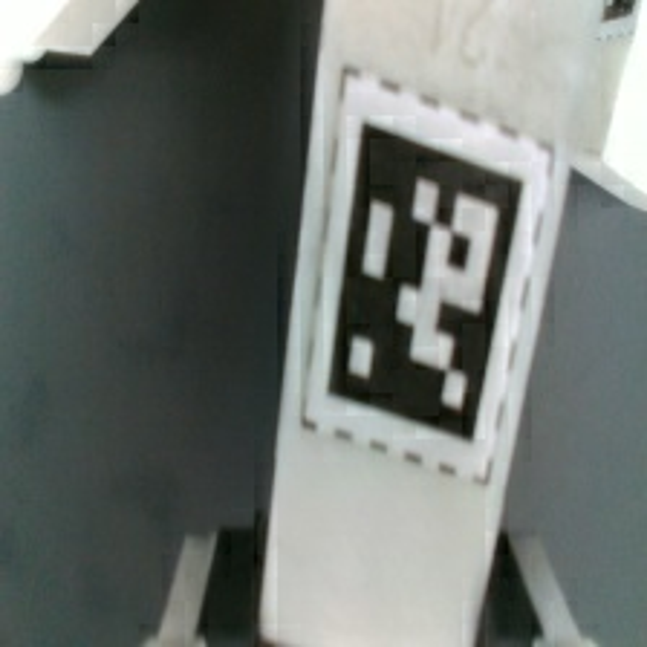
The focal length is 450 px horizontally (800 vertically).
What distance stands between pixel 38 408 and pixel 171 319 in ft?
0.156

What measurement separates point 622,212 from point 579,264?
16 millimetres

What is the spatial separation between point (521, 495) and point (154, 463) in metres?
0.128

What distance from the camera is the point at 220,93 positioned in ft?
0.453

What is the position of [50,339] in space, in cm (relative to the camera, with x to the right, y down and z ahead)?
(-9.0, 0.4, 14.8)

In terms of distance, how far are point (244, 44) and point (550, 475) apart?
0.431 ft

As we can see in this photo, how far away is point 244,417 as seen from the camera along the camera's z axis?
156 mm

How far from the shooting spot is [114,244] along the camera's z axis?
0.145 m

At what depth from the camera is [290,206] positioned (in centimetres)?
14.5

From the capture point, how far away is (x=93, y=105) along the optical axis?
0.138 metres

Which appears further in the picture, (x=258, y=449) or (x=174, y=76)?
(x=258, y=449)

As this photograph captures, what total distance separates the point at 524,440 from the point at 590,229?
0.148ft

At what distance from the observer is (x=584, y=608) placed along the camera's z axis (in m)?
0.170

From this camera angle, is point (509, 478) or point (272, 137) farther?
point (509, 478)

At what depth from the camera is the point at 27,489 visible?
156 mm

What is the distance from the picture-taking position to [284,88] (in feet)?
0.456

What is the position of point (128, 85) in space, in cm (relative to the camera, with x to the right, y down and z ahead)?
(-6.0, -3.9, 13.7)

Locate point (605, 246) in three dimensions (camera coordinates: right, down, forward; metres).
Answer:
(0.091, -0.013, 0.151)

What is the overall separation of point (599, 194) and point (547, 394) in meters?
0.040

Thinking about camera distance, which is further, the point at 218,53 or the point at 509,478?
the point at 509,478

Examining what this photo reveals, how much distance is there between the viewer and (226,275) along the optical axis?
148mm
